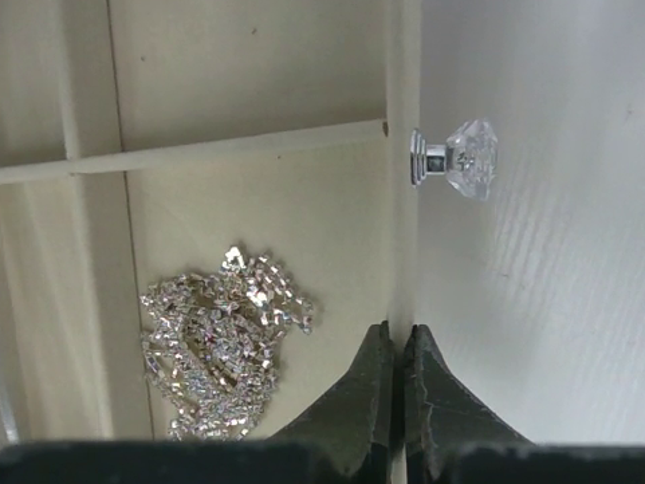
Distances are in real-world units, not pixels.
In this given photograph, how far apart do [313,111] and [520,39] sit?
10.7cm

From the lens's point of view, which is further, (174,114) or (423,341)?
(174,114)

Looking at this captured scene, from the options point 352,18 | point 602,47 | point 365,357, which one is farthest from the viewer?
point 602,47

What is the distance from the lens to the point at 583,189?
21.4 cm

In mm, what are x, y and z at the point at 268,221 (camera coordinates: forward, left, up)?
(155, 13, 5)

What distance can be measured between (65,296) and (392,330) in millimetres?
98

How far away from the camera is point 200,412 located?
0.173 metres

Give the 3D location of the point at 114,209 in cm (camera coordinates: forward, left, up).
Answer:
(16.4, 5.4, 0.8)

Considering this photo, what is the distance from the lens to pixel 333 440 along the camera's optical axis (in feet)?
0.251

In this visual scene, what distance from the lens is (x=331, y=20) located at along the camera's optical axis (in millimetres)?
141

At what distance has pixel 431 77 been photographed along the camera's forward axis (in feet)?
0.716

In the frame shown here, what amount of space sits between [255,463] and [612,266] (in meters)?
0.218

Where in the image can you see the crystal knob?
(459, 158)

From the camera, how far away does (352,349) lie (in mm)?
157

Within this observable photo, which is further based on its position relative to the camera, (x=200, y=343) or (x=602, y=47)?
(x=602, y=47)

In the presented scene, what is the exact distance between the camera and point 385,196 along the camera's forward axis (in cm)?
14.6

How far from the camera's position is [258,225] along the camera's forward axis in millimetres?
156

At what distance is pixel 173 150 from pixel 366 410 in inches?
3.48
